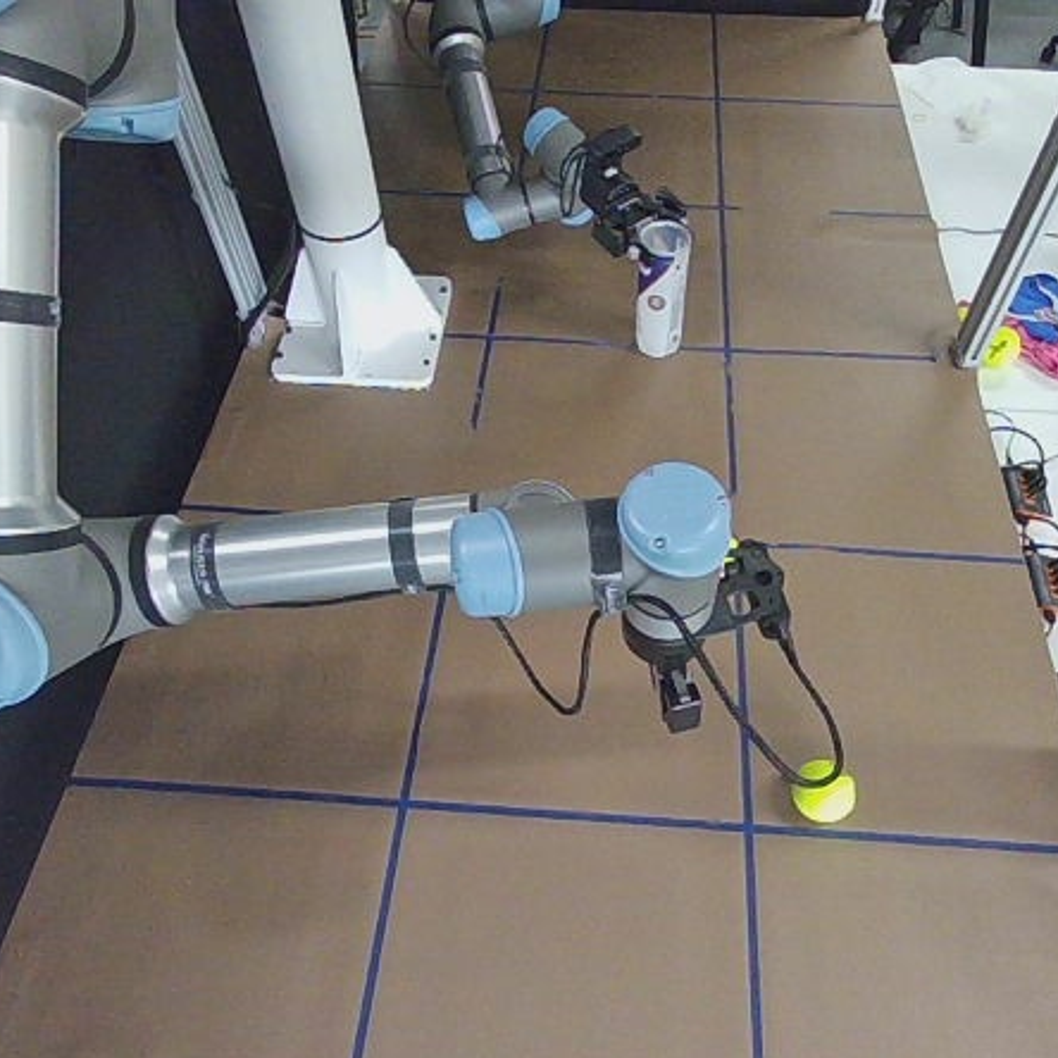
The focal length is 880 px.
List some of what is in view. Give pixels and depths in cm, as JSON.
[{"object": "yellow ball among toys", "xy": [1002, 349], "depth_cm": 154.7}, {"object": "pink and blue toy pile", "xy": [1049, 337], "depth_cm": 160.5}, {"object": "orange black connector board", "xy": [1049, 558], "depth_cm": 129.9}]
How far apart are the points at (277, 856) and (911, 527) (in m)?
0.939
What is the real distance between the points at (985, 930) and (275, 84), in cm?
128.9
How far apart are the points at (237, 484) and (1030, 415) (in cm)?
131.1
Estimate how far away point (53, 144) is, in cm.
56.5
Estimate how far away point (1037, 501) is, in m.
1.372
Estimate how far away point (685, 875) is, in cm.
97.6
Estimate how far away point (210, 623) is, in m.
1.162
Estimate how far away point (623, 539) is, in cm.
59.5
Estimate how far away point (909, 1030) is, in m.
0.888
